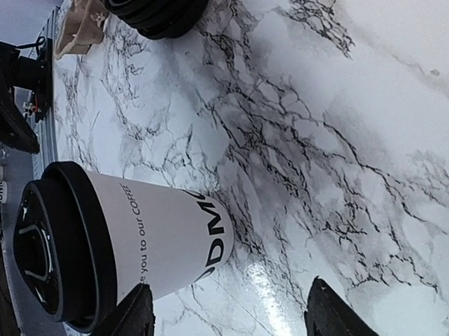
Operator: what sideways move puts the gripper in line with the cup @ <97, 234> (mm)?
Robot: left 52 mm
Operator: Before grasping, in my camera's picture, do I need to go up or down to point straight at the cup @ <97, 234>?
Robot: up
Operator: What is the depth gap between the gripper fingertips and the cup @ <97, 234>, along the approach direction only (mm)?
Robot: around 17 mm
